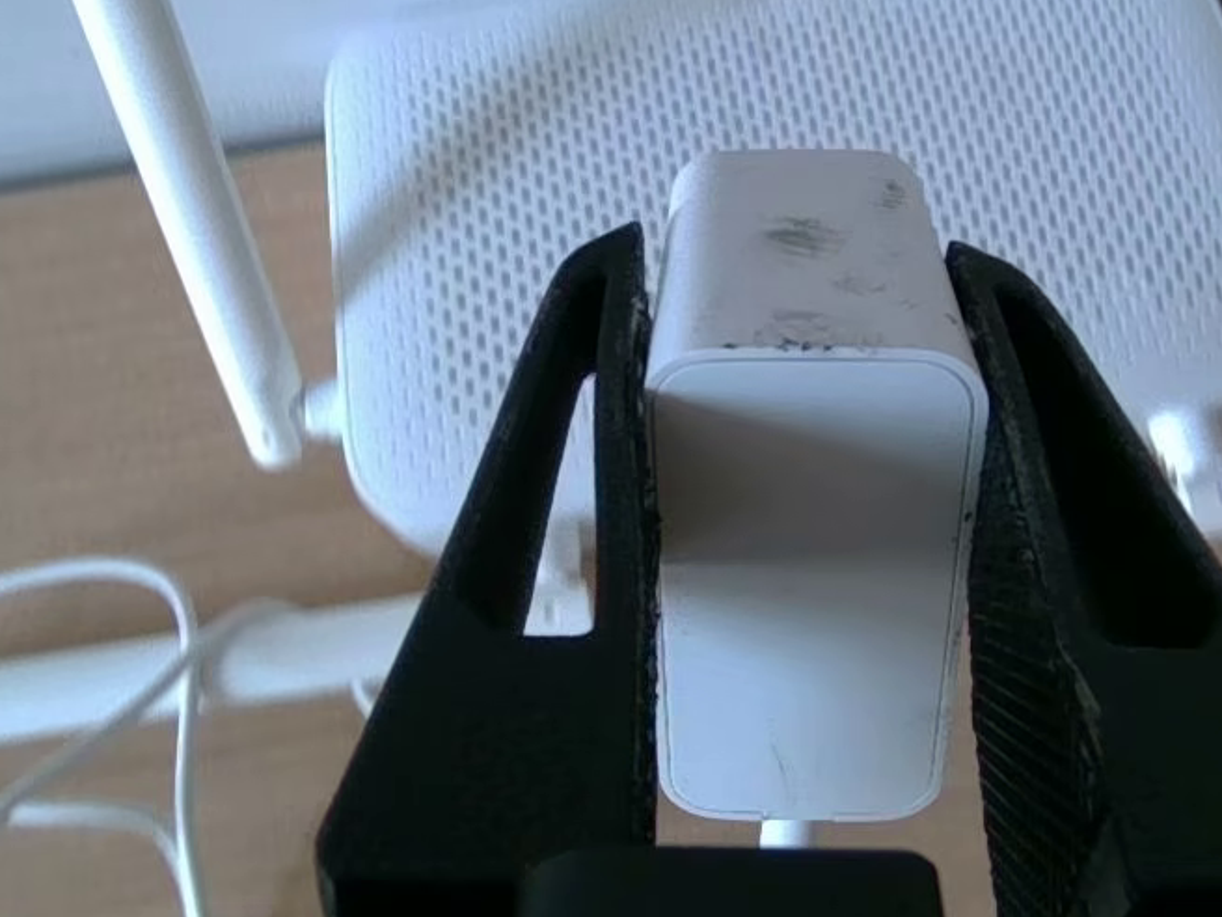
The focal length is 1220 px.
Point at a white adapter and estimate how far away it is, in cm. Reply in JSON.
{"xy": [816, 394], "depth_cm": 10.3}
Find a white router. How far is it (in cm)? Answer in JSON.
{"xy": [1008, 54], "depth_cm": 23.8}
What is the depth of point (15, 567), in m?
0.25
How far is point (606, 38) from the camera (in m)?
0.24
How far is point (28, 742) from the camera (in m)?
0.23
